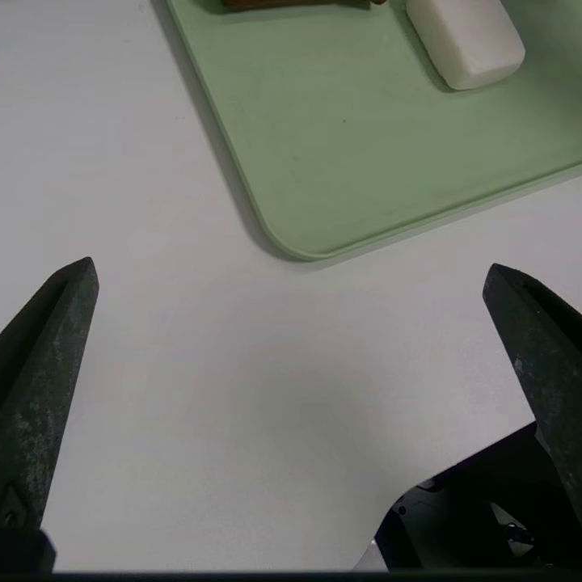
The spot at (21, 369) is 19.7 cm above the table.
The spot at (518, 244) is 0.0 cm above the table.
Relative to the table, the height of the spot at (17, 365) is 19.6 cm.
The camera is 29.0 cm above the table.
